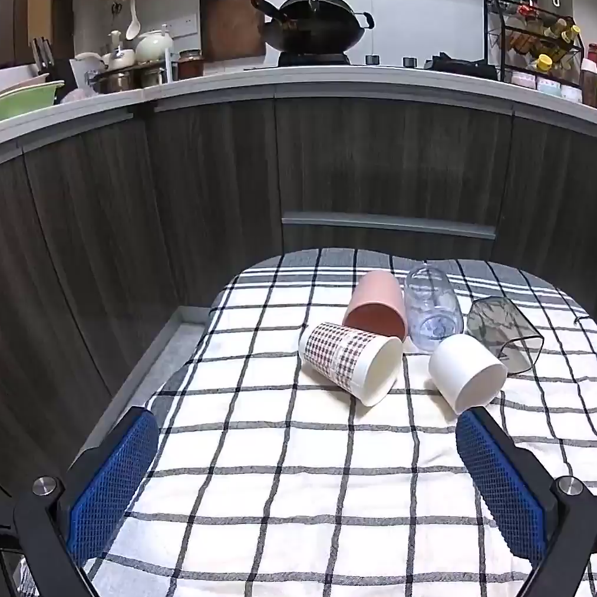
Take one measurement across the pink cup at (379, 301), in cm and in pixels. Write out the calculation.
Actual size ≈ 6.3 cm
Edges: (352, 294), (404, 308)
Size in the image = √((404 − 352)² + (308 − 294)²) = 54 px
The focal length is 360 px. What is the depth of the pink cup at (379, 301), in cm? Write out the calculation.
Depth = focal length × actual size ÷ size in the image = 360 × 6.3 ÷ 54 = 42.0 cm
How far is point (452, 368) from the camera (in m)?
0.328
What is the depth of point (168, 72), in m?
1.087
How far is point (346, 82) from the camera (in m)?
0.733
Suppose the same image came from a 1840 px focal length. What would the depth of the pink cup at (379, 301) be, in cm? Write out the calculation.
Depth = focal length × actual size ÷ size in the image = 1840 × 6.3 ÷ 54 = 214.7 cm
